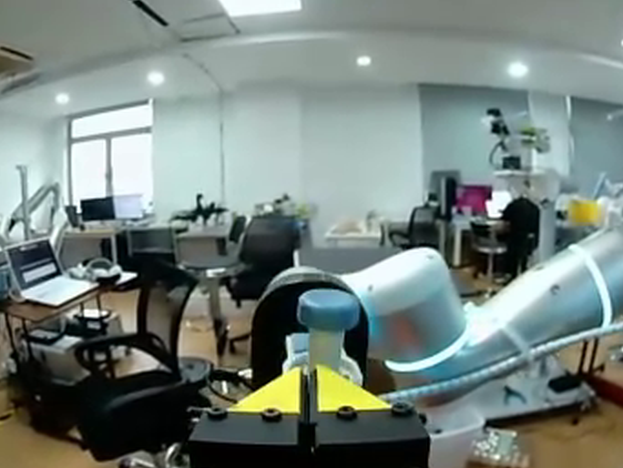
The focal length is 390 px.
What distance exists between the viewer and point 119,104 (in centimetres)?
496.0

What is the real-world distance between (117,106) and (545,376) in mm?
5934

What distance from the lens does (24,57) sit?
2656mm

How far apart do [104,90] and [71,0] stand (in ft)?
7.403

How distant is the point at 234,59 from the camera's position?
368.0cm

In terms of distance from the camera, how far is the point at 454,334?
35.0cm

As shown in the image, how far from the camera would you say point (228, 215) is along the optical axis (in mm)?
4406

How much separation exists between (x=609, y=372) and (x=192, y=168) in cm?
509.7

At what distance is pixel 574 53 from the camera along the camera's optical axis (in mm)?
3026

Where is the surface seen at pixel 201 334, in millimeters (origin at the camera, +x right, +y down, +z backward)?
(-875, 801, -2929)

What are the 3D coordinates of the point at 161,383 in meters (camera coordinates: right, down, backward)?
(-0.565, 0.566, -1.308)

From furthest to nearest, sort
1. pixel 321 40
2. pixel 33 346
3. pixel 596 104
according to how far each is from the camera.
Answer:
pixel 596 104 > pixel 321 40 > pixel 33 346

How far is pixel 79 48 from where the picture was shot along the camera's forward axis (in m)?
2.857

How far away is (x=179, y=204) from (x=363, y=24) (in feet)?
10.967

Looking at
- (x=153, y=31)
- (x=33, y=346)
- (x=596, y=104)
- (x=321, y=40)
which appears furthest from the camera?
(x=596, y=104)

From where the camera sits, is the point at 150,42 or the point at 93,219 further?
the point at 93,219

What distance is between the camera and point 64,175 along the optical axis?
16.685 ft

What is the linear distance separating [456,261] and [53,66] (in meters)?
5.114

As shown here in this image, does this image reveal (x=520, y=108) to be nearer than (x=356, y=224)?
No

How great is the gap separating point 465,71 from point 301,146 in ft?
7.533

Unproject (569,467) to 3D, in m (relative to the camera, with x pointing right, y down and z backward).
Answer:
(1.142, 1.034, -1.194)

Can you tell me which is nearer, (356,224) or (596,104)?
(356,224)

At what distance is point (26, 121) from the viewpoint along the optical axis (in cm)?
440.3
